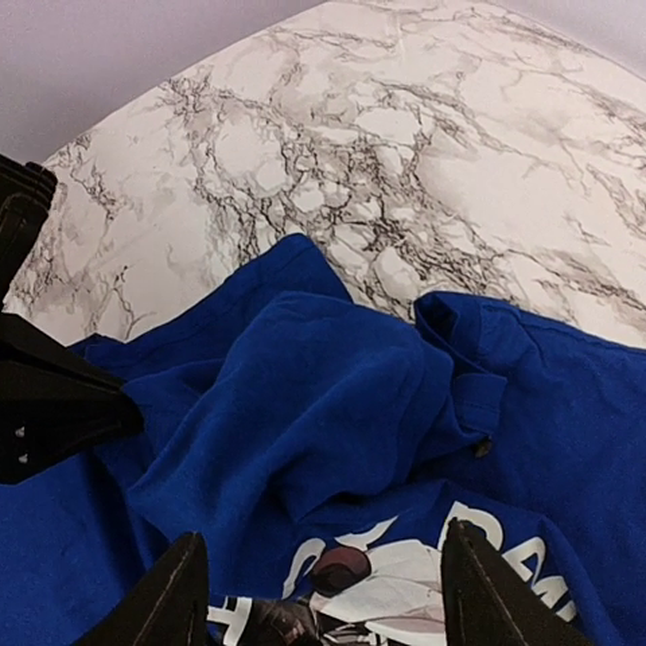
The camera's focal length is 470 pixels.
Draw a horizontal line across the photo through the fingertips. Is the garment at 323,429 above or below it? above
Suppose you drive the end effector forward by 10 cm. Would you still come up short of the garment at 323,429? no
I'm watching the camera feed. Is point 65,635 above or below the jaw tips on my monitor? below
